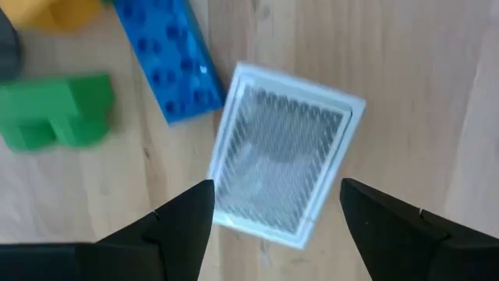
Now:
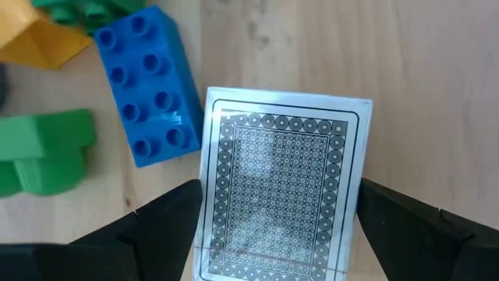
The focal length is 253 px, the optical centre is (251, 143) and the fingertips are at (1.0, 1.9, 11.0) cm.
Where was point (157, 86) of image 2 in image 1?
[180, 54]
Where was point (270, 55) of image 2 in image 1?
[270, 25]
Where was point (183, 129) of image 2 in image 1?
[204, 90]
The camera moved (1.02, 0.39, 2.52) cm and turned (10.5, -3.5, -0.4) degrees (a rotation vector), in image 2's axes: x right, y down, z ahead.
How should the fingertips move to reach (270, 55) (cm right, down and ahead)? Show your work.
In image 1: (270, 25)
Lens distortion: small
With the camera's turn undone = (270, 25) rotated by (-10.5, 3.5, 0.4) degrees = (285, 77)
Shift in y = 77 - 55 = 22 px
Pixels from centre = 77 - 143 = -66 px
Depth = (focal length * move down - pixels from centre * move ahead) / shift = (253 * 0.39 - (-66) * 2.52) / 22 = (98.67 - (-166.32)) / 22 = 264.99 / 22 = 12.0 cm
Right of the camera = (x - centre x) * depth / focal length = (270 - 251) * 12.0 / 253 = 0.9 cm
Down from the camera = (y - centre y) * depth / focal length = (55 - 143) * 12.0 / 253 = -4.2 cm
Offset = (right, down, depth) - fingertips = (0.9, -4.2, 12.0) - (1.0, 1.9, 11.0) = (-0.1, -6.1, 1.0) cm
Between the fingers? no
